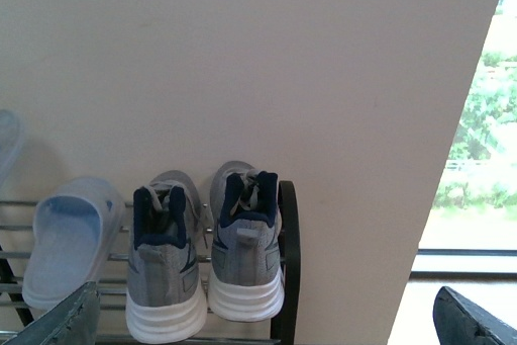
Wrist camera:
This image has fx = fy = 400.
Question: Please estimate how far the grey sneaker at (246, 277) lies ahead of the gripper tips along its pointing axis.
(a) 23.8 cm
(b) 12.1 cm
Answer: (a)

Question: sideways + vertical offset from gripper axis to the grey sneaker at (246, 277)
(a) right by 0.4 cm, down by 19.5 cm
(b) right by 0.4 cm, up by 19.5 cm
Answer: (a)

